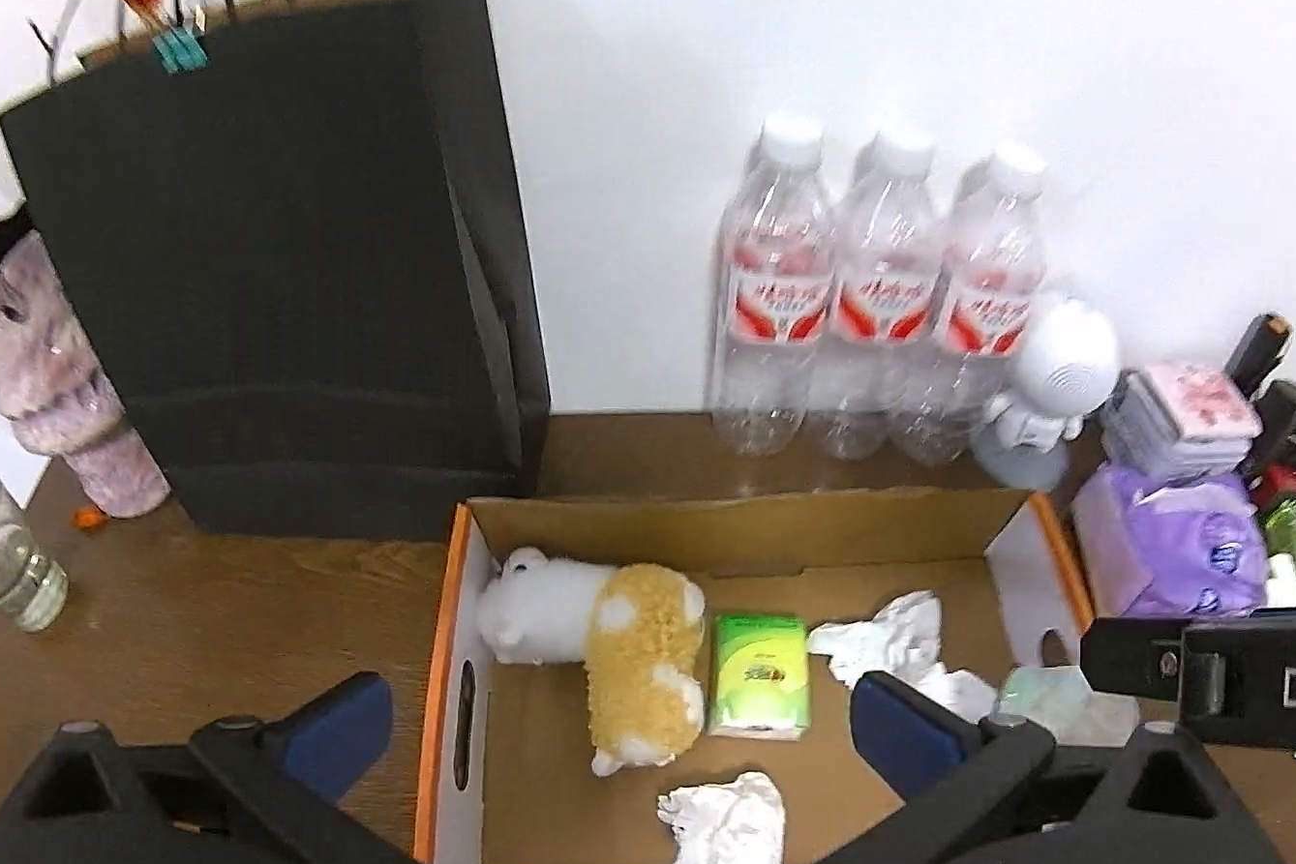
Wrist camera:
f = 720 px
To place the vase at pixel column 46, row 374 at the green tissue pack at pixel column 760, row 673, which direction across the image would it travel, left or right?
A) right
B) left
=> A
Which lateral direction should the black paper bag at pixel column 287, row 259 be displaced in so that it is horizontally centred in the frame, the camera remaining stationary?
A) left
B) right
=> B
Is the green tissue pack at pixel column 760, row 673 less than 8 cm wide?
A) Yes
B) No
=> A
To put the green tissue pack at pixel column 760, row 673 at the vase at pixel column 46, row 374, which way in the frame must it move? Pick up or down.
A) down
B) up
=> B
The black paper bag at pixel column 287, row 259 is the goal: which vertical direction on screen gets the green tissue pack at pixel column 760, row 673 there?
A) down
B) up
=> B
